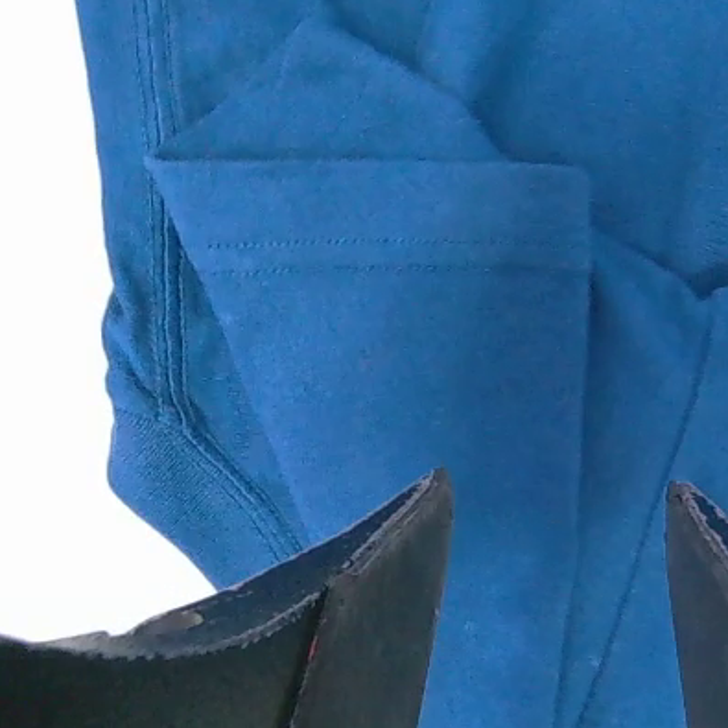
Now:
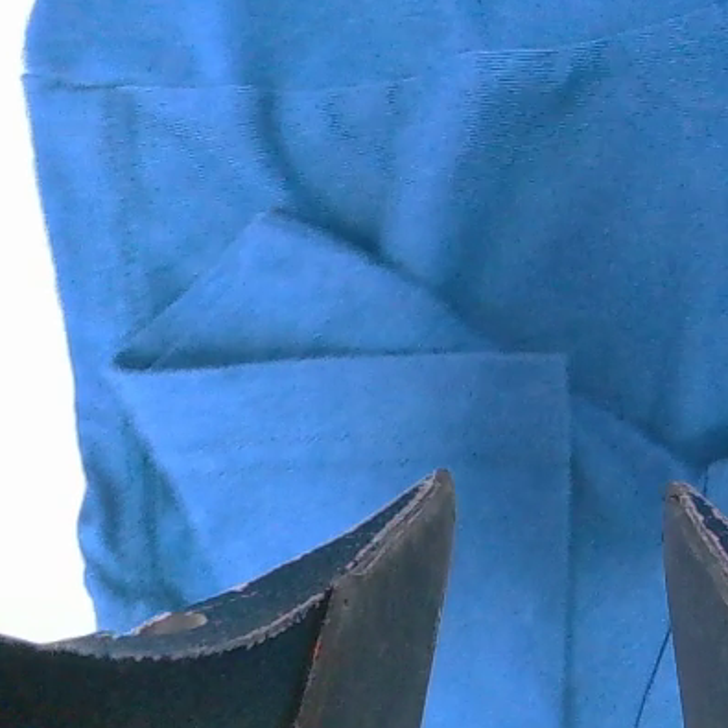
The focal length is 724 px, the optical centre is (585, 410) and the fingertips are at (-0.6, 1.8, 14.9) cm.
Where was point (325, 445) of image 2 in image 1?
[358, 248]
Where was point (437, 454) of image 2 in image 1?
[465, 260]
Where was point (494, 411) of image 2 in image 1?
[520, 220]
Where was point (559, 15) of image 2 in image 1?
out of view
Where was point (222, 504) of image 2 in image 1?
[253, 304]
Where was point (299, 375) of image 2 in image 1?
[337, 176]
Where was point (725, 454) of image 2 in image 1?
out of view
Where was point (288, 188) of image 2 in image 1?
[328, 2]
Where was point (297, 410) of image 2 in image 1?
[333, 212]
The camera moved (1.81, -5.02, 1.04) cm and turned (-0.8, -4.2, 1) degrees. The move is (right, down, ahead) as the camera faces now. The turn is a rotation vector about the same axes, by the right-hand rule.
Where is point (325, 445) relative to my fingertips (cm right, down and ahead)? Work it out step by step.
Same point in image 1: (358, 248)
Lens distortion: small
Corrected for the turn = (358, 248) rotated by (0.8, 4.2, -1) degrees = (412, 244)
Shift in y = 244 - 445 = -201 px
Pixels from centre = 244 - 410 = -166 px
Depth = (focal length * move down - pixels from centre * move ahead) / shift = (724 * (-5.02) - (-166) * 1.04) / (-201) = (-3634.48 - (-172.64)) / (-201) = -3461.84 / (-201) = 17.2 cm
Right of the camera = (x - centre x) * depth / focal length = (325 - 585) * 17.2 / 724 = -6.2 cm
Down from the camera = (y - centre y) * depth / focal length = (445 - 410) * 17.2 / 724 = 0.8 cm
Offset = (right, down, depth) - fingertips = (-6.2, 0.8, 17.2) - (-0.6, 1.8, 14.9) = (-5.6, -1.0, 2.3) cm
If I closed now, would that point be between the fingertips? no
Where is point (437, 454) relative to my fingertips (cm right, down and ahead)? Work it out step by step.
Same point in image 1: (465, 260)
Lens distortion: small
Corrected for the turn = (465, 260) rotated by (0.8, 4.2, -1) degrees = (516, 253)
Shift in y = 253 - 454 = -201 px
Pixels from centre = 253 - 410 = -157 px
Depth = (focal length * move down - pixels from centre * move ahead) / shift = (724 * (-5.02) - (-157) * 1.04) / (-201) = (-3634.48 - (-163.28)) / (-201) = -3471.2 / (-201) = 17.3 cm
Right of the camera = (x - centre x) * depth / focal length = (437 - 585) * 17.3 / 724 = -3.5 cm
Down from the camera = (y - centre y) * depth / focal length = (454 - 410) * 17.3 / 724 = 1.1 cm
Offset = (right, down, depth) - fingertips = (-3.5, 1.1, 17.3) - (-0.6, 1.8, 14.9) = (-2.9, -0.7, 2.4) cm
If I closed now, would that point be between the fingertips? no
